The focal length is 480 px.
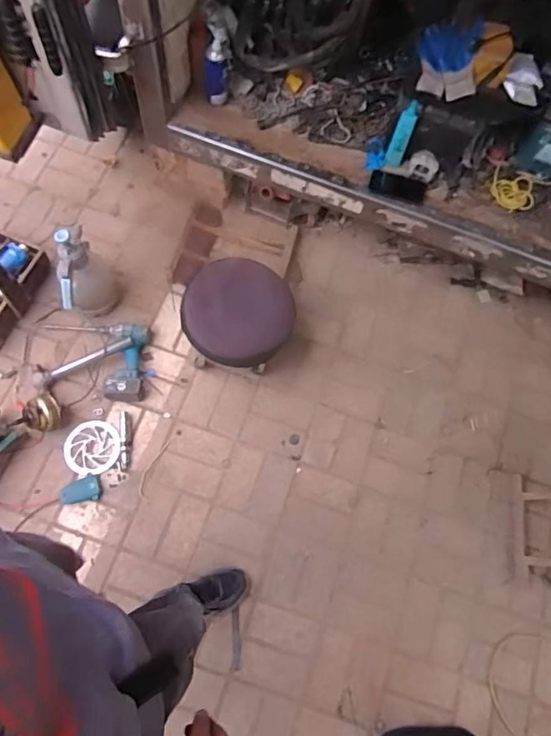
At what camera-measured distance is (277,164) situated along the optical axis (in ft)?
4.762

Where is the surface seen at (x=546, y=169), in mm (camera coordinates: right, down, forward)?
(787, -572, 1427)

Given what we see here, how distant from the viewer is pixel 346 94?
1.455 meters

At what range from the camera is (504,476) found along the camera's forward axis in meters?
1.444

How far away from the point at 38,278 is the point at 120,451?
2.067ft

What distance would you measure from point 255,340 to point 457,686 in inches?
41.16

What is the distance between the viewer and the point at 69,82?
1217 millimetres

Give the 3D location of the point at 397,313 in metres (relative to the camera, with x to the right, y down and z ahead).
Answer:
(0.405, -0.177, 1.617)

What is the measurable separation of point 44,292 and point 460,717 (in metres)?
1.679

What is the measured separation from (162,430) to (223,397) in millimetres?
205

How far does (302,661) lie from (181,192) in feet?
4.965

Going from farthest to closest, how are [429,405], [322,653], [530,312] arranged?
[530,312] > [429,405] > [322,653]

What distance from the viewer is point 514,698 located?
122.8 centimetres

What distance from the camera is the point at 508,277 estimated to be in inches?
65.03

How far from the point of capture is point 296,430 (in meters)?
1.452

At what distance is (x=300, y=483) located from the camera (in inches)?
55.36

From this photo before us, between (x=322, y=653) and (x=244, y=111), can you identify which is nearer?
(x=322, y=653)

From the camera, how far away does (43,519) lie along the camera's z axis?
4.247ft

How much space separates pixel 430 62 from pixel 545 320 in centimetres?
90.1

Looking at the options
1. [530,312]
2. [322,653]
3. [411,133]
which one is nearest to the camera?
[322,653]

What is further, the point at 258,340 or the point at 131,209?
the point at 131,209

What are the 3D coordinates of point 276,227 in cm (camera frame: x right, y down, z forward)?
(0.3, -48.5, 170.1)

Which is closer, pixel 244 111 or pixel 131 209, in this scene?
pixel 244 111
